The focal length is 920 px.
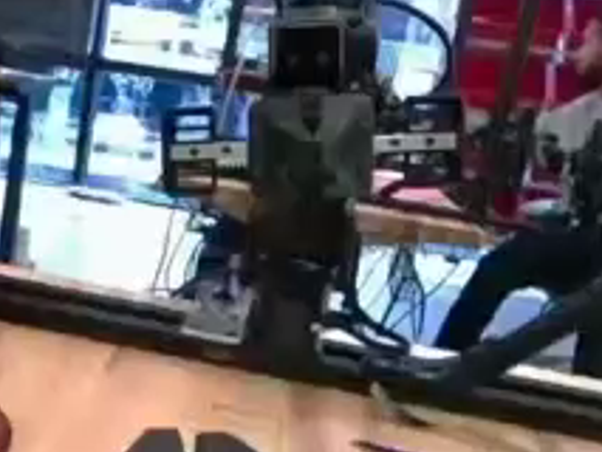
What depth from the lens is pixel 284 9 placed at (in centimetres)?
66.7

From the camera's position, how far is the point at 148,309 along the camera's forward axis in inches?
31.50

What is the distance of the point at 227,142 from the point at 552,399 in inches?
14.23

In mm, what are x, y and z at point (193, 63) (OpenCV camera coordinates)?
(-444, -650, 3749)

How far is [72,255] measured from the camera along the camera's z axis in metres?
3.423

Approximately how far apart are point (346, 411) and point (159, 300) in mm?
214

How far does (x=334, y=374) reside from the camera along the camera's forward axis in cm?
75.1

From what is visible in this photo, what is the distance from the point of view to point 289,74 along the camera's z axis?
1.983 ft

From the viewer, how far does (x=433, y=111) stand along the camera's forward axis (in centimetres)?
61.4

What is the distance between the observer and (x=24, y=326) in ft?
2.459

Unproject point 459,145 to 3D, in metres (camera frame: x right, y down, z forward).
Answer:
(0.095, -0.049, 0.615)

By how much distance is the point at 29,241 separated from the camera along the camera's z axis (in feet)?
11.751

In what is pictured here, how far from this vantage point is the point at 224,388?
0.701 metres

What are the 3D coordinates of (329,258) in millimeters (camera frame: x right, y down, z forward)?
(19, 26, 739)
